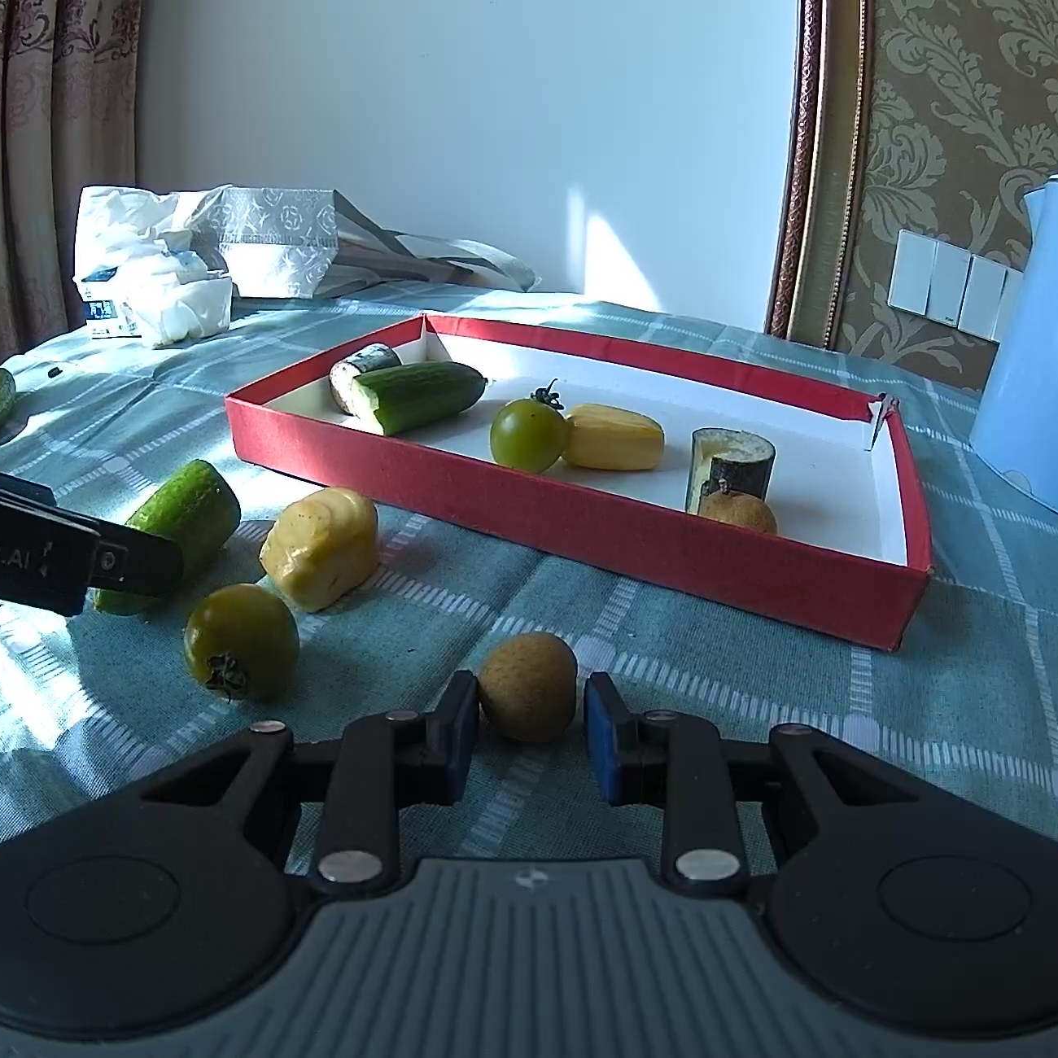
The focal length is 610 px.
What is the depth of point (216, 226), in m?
0.560
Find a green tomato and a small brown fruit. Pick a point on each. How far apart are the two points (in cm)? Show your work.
Green tomato: pixel (242, 640), depth ~ 15.1 cm
Small brown fruit: pixel (528, 685), depth ~ 15.0 cm
Gap across the image ~ 7.9 cm
Depth gap = 15.1 - 15.0 = 0.1 cm
Straight-line distance = sqrt(gap across the image**2 + depth gap**2) = sqrt(7.9**2 + 0.1**2) = 7.9 cm
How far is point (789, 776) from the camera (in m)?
0.074
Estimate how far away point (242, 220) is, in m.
0.550
